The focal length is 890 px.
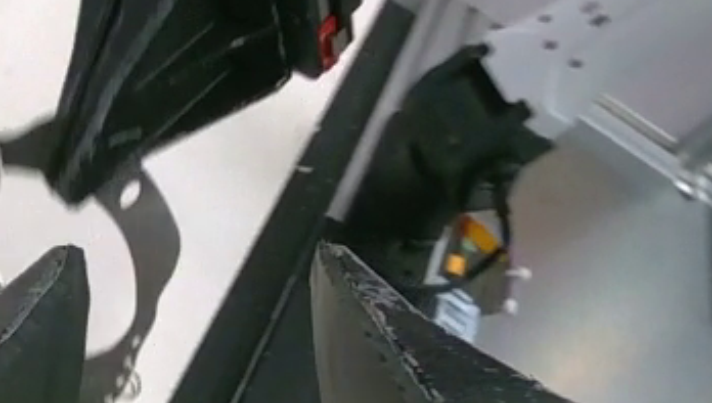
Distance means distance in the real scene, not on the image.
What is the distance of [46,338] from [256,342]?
437 millimetres

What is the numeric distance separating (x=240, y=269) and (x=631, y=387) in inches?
12.20

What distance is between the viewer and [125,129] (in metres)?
0.256

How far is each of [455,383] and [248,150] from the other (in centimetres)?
54.4

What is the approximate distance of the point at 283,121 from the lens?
659mm

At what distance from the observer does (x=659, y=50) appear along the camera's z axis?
530mm

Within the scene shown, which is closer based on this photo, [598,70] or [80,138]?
[80,138]

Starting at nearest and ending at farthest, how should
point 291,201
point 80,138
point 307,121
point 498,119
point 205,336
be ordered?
1. point 80,138
2. point 205,336
3. point 498,119
4. point 291,201
5. point 307,121

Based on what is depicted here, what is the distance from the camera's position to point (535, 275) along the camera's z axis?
0.706m

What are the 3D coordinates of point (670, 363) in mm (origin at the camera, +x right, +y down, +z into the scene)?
(233, 122, 724)

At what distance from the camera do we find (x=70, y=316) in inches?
5.02

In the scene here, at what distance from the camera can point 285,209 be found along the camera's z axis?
2.013ft

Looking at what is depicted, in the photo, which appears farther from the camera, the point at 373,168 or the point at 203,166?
the point at 373,168

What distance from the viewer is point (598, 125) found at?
868mm

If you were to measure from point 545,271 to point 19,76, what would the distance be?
41.7 cm

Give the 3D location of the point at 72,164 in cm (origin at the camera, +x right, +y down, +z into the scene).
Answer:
(-8.2, -1.1, 24.9)

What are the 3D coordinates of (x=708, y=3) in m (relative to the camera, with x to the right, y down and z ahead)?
(0.187, -0.108, 0.506)

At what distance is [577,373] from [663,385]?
0.081 m

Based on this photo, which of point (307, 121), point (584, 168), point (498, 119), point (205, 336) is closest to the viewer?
point (205, 336)

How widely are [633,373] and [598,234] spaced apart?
12.5cm

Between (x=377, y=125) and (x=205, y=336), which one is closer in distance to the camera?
(x=205, y=336)

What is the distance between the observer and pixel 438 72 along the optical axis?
1.930 ft

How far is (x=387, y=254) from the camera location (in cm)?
62.6
